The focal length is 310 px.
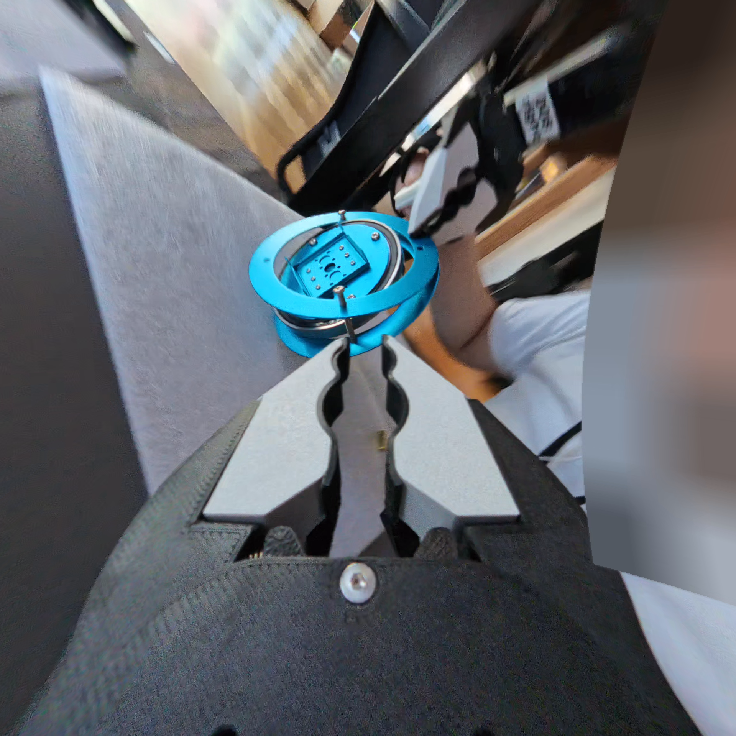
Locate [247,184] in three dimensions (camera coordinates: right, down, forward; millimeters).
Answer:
(-107, -163, 275)

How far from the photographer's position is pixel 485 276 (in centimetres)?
430.1

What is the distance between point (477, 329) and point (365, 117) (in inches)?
15.45

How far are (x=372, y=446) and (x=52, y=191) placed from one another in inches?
8.99

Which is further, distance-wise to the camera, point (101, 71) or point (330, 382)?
point (101, 71)

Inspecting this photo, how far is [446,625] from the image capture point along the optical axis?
0.04 m

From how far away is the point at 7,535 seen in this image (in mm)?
94

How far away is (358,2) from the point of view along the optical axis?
15.196 feet

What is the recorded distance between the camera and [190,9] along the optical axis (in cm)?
199.4

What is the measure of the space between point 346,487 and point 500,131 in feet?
0.97

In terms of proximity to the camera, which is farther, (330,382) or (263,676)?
(330,382)

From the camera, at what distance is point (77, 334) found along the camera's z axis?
0.427 ft

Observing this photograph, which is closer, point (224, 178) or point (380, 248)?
point (380, 248)

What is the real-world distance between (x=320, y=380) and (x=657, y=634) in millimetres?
276

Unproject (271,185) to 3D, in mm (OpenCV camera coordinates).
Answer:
(-543, -1030, 1745)

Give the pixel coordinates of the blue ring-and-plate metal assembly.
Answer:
(344, 280)

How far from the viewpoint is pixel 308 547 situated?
0.520 ft

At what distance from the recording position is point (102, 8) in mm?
1298
